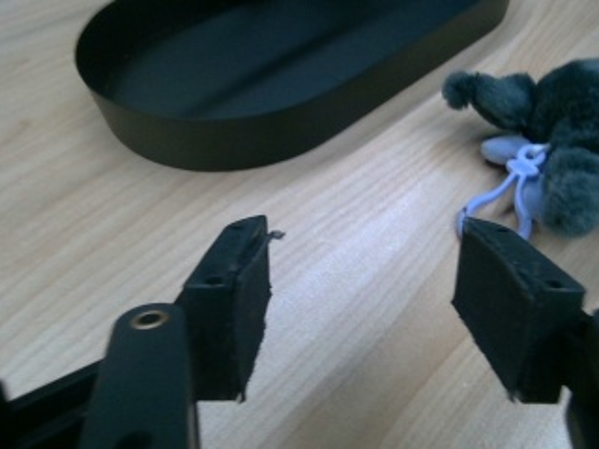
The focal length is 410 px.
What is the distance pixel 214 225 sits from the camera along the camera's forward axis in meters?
0.176

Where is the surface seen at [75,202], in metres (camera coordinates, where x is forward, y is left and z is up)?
(0.189, 0.100, 0.010)

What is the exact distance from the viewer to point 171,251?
170 mm

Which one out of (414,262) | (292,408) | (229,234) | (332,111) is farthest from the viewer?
(332,111)

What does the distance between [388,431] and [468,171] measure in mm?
120

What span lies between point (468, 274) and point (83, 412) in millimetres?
79

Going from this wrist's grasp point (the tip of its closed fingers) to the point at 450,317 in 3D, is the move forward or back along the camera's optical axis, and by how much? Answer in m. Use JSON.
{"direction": "forward", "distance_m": 0.031}

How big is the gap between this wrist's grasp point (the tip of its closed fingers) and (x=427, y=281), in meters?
0.053

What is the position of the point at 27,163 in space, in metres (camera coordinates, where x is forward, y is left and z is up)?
(0.207, 0.133, 0.030)

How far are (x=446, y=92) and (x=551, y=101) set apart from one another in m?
0.044

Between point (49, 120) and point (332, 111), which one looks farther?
point (49, 120)

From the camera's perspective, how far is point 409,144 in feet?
0.651

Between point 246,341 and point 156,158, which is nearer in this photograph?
point 246,341

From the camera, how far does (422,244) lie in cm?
16.3

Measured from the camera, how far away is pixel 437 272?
155 mm

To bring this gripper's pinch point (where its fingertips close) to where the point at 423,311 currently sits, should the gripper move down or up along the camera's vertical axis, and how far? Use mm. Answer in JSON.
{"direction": "down", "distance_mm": 24}

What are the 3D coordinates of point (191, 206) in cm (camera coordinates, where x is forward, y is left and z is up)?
(18.3, 4.7, 0.8)

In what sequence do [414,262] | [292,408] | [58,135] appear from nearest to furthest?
[292,408] < [414,262] < [58,135]

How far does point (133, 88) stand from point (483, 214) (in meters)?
0.197

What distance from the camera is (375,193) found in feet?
0.593

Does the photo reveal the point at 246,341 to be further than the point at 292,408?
No

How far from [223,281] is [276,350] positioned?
7.7 centimetres

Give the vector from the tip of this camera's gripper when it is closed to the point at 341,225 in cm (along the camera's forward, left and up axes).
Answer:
(5.9, -0.1, 0.7)

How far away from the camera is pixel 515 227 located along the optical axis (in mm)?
164

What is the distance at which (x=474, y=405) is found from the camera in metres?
0.125

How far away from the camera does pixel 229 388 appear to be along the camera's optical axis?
2.93 inches

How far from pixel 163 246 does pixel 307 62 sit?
13.9 cm
